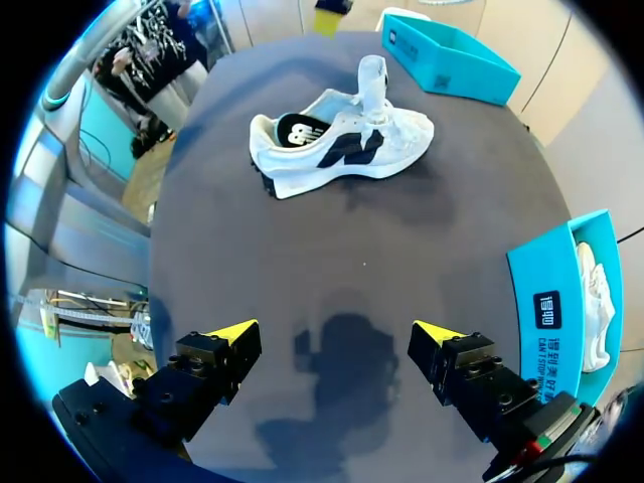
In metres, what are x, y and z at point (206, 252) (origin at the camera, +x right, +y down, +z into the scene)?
(-0.207, 0.007, 0.294)

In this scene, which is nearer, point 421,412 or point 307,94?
point 421,412

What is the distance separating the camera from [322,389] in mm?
236

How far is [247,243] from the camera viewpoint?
29.5 cm

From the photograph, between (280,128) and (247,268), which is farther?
(247,268)

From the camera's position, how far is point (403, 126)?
27.5cm

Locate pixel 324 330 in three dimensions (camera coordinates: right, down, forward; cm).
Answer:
(-1.5, 10.7, 25.8)

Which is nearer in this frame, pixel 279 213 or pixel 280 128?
pixel 280 128

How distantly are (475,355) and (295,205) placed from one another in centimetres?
28.9

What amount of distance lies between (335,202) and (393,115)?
0.162 m

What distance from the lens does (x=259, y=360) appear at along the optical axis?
0.249 meters

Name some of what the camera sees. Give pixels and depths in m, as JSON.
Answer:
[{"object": "shoe", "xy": [342, 141], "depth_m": 0.239}]

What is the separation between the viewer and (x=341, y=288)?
27.2cm

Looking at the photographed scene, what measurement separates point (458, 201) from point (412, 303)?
181mm

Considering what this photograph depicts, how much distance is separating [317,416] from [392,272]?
23.0 cm

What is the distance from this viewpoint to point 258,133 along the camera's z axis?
0.693 ft

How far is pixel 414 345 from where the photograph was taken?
0.337 ft

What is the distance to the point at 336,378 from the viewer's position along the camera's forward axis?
0.786 feet
